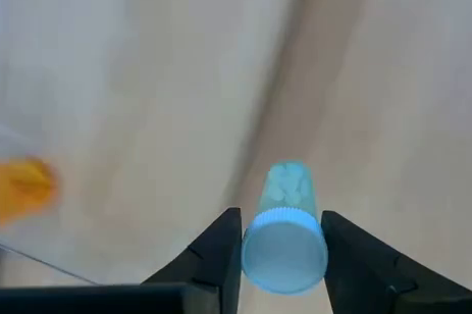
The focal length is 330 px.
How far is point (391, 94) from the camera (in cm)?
23.2
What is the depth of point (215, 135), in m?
0.211
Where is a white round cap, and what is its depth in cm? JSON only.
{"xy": [284, 244], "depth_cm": 9.4}
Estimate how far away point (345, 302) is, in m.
0.080
